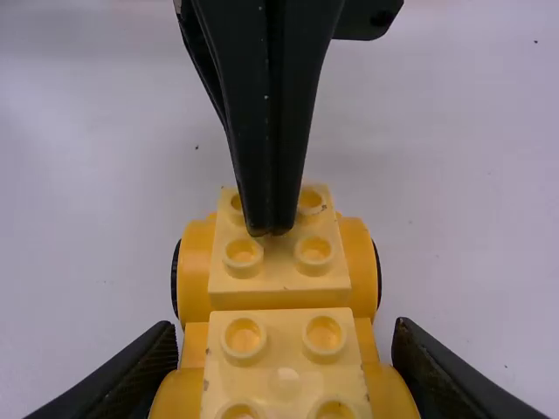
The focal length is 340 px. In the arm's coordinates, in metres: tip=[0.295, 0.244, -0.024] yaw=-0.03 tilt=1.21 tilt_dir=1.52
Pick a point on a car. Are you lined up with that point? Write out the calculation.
Car: at (281, 271)
Going straight down, the gripper lands at: (283, 339)
Error right in the image ≈ 0.000 m
Error up in the image ≈ 0.005 m
Image right, in the arm's axes = (cos(yaw), sin(yaw)) = (cos(-0.03), sin(-0.03)) = (1.000, -0.030)
Image up, in the arm's axes = (-sin(yaw), cos(yaw)) = (0.030, 1.000)
Move = error right * image right + error up * image up = 0.000 * (1.000, -0.030) + 0.005 * (0.030, 1.000) = (0.000, 0.005) m
New position = tip + move = (0.295, 0.244) + (0.000, 0.005) = (0.295, 0.249) m
Distance to move = sqrt(0.000^2 + 0.005^2) = 0.005 m
Lined up (within 0.02 m)? 0.005 < 0.02, so yes
